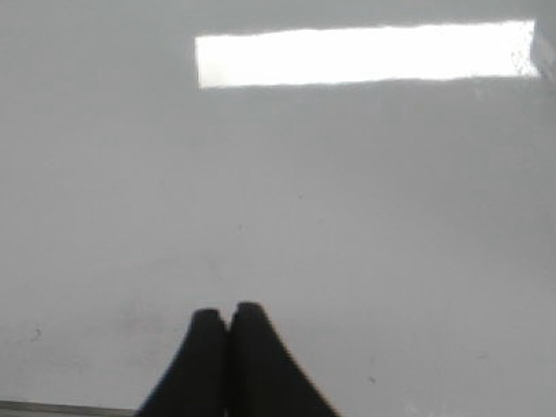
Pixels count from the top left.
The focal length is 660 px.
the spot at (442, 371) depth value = 24.2 centimetres
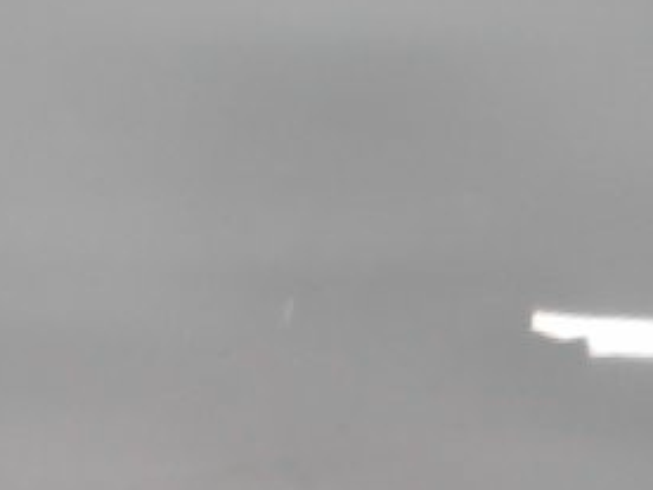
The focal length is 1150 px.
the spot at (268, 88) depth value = 30.4 centimetres
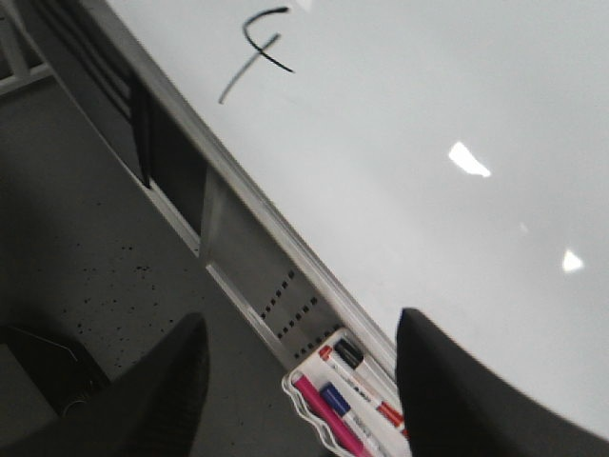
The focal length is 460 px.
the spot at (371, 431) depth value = 46.8 centimetres
